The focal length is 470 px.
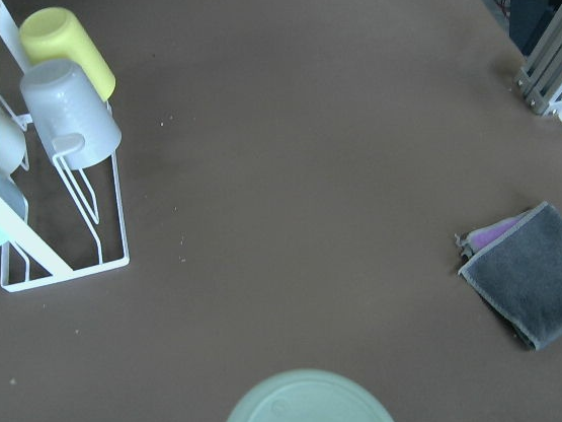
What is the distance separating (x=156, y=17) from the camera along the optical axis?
691 millimetres

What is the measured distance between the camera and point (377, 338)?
47.1 centimetres

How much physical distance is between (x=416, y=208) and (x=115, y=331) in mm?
355

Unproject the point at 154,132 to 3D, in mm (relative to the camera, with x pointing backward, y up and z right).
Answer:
(-592, 99, -160)

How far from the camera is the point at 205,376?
1.484 feet

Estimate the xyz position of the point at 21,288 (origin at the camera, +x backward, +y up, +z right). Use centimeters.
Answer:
(-49.2, -8.3, -27.7)

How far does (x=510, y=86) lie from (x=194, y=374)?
1.744ft

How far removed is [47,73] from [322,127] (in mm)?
317

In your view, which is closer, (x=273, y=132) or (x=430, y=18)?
(x=273, y=132)

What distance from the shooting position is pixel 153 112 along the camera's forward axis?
0.61 m

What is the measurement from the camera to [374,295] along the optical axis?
0.49 metres

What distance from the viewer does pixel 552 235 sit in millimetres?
512

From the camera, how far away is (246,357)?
462mm

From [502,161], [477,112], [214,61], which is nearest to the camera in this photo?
[502,161]

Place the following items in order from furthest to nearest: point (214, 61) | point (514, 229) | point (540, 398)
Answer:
1. point (214, 61)
2. point (514, 229)
3. point (540, 398)

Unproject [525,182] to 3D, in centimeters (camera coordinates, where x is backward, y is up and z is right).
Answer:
(-55.7, 3.4, 28.6)

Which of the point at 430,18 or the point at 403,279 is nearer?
the point at 403,279

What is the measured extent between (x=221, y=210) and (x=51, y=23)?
0.830ft

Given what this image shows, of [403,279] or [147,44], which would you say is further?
[147,44]

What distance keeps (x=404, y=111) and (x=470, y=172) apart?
115 millimetres

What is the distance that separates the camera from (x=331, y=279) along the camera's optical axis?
0.50 meters

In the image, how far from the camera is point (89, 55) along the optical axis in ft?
1.56

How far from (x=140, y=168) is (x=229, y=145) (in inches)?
4.42
